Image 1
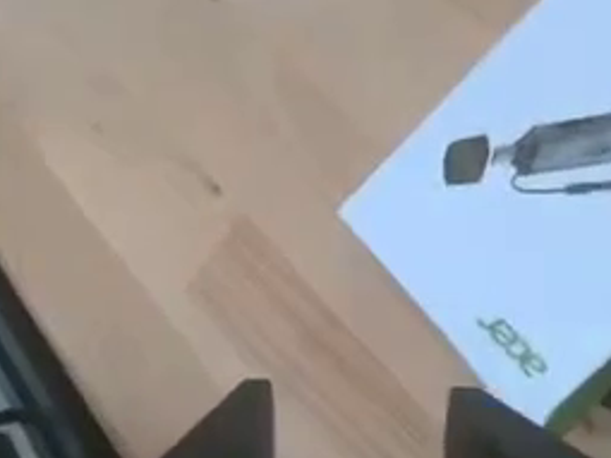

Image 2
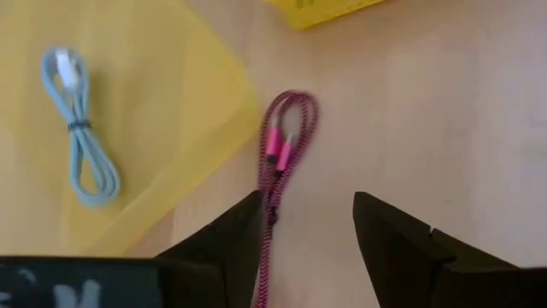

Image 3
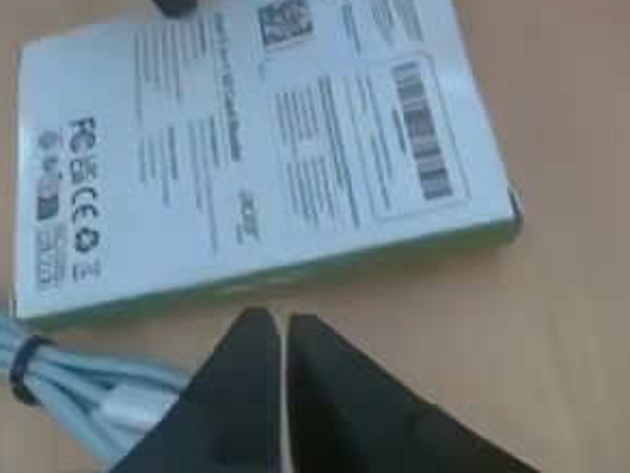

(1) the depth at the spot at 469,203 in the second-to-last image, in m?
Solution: 0.158 m
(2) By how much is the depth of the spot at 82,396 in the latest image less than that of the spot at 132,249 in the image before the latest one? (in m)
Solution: 0.027 m
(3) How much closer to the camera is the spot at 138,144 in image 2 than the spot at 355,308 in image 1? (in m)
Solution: 0.043 m
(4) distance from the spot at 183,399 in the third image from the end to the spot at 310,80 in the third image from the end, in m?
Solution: 0.117 m
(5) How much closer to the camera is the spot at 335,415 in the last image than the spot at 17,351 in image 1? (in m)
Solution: 0.235 m
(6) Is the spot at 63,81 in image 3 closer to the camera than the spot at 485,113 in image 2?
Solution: no
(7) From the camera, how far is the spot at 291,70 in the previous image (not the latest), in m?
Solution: 0.184 m
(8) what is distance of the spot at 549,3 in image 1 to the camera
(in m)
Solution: 0.216 m
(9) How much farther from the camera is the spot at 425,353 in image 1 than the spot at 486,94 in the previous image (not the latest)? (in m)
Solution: 0.062 m
